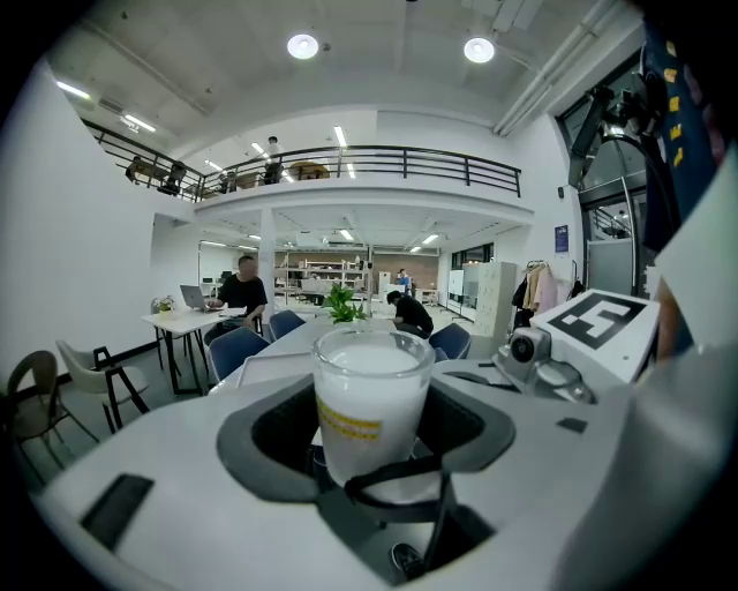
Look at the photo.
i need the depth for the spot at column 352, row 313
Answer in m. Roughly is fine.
1.00m.
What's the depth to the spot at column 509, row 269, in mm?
3269mm.
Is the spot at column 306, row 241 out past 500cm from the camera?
No.
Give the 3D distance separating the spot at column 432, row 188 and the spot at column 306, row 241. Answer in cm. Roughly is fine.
246cm.
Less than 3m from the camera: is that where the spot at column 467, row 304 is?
No.
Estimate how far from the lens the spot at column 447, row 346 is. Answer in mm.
993mm.
